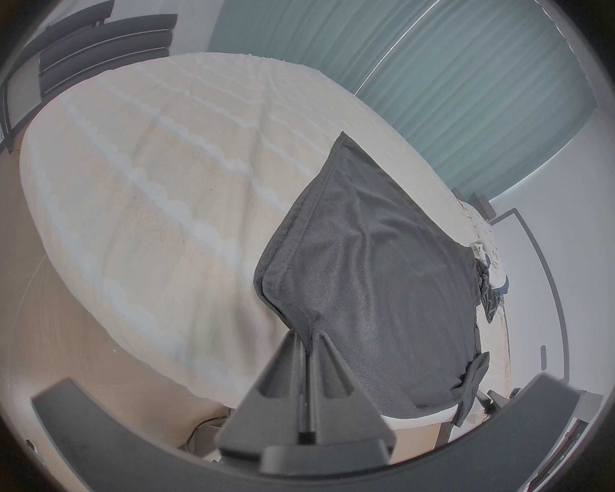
> Less than 2.6 inches between the lens and the surface at column 225, row 158? (yes/no)
no
> What's the camera's distance to the surface at column 201, row 320, in inches?
3.7 inches from the camera.
> Tell me which of the surface at column 241, row 344 and the surface at column 435, row 340 is more distant from the lens.
I think the surface at column 435, row 340.
> What's the z-distance of the surface at column 324, row 281 from the camera, in inches?
Close to 5.8 inches.
